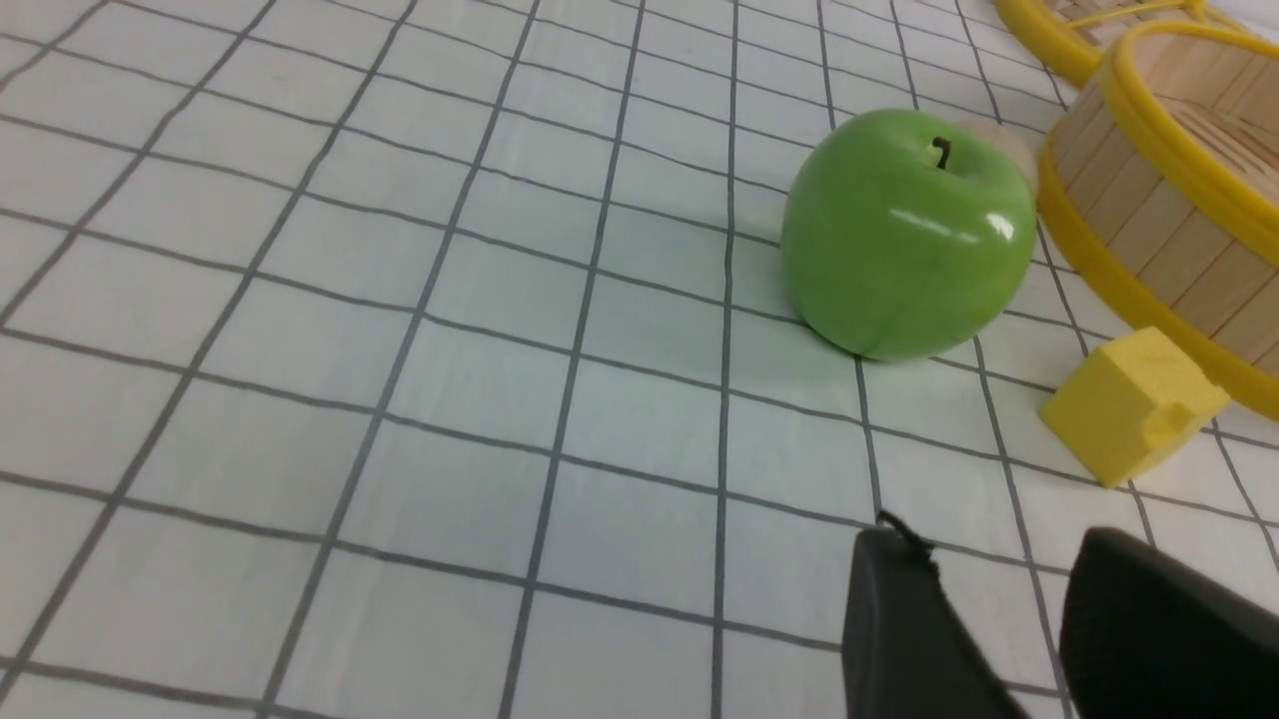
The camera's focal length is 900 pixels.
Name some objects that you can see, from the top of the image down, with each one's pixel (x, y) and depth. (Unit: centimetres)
1. wooden basket: [1160, 180]; 34.1 cm
2. green apple: [905, 233]; 26.8 cm
3. yellow block: [1138, 398]; 28.1 cm

